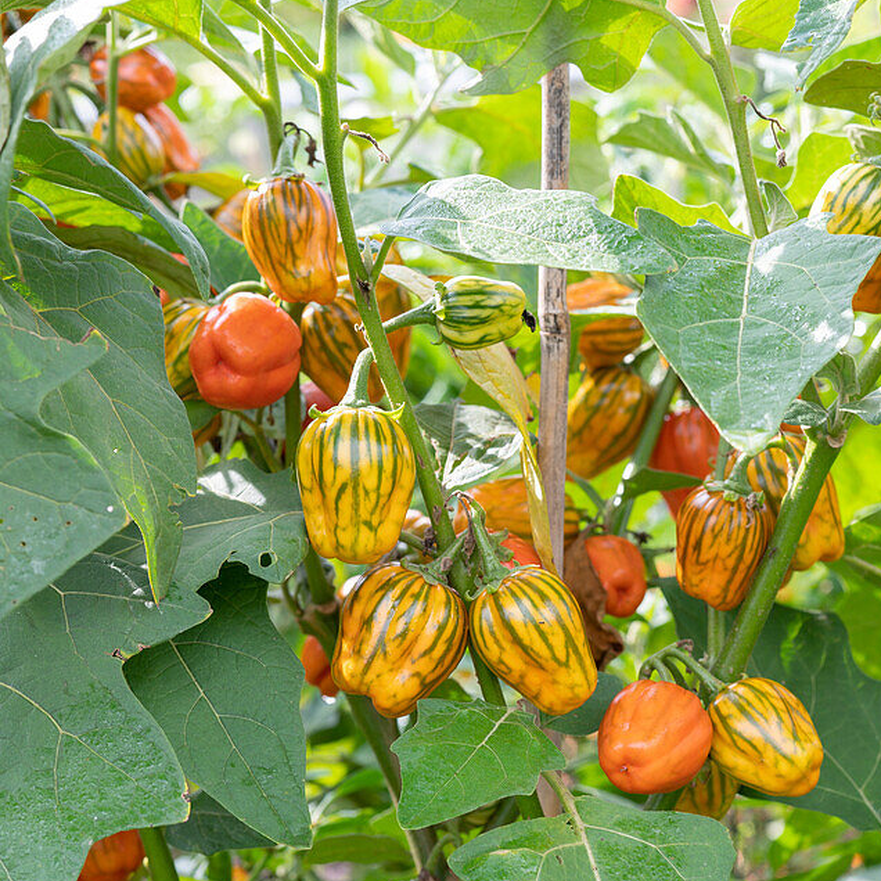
Operator: What's the grasp width for the ripening orange aubergine located at (398,637)? Roughly is fine.
Robot: From the image, the width of the ripening orange aubergine located at (398,637) is estimated at 57 millimetres.
Operator: What's the bamboo stake located at (553,310)'s width? Roughly is fine.
Robot: To grasp the bamboo stake located at (553,310), the gripper must open about 13 millimetres.
Operator: What's the range from the camera to the bamboo stake located at (553,310)? Roughly is fine.
Robot: The distance from the camera to the bamboo stake located at (553,310) is 904 millimetres.
